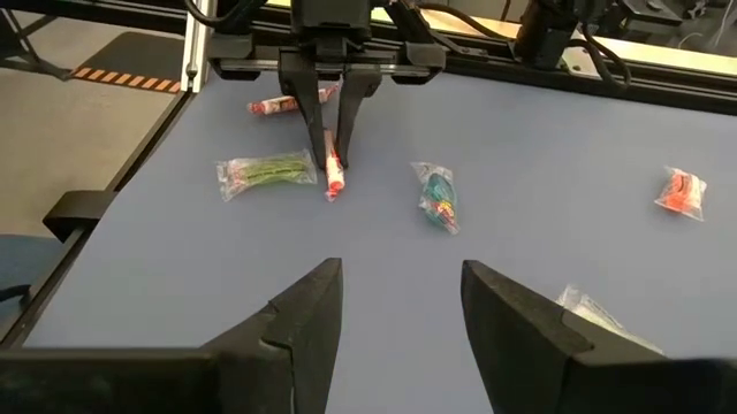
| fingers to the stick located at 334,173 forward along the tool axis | 18.3 centimeters |
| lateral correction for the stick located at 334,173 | left |
